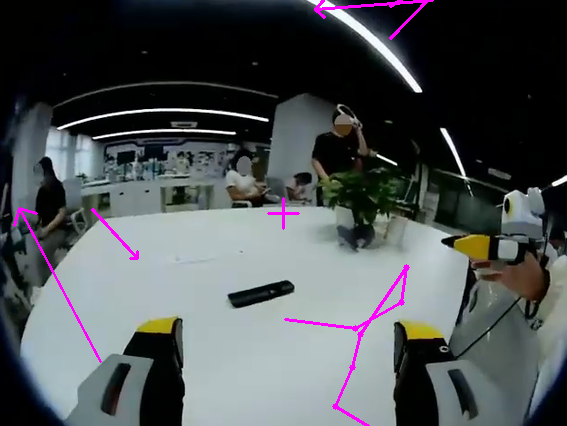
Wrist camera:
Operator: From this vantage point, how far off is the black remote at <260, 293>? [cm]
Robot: 37.1
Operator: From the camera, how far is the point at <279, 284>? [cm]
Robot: 40.7
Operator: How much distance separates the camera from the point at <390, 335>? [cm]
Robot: 26.6
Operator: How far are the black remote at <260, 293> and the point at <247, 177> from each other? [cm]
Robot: 169.5
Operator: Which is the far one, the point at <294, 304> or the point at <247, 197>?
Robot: point at <247, 197>
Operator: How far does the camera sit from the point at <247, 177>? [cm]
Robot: 194.6
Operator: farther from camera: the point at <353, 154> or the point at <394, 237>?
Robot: point at <353, 154>
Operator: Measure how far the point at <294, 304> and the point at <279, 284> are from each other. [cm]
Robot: 6.1
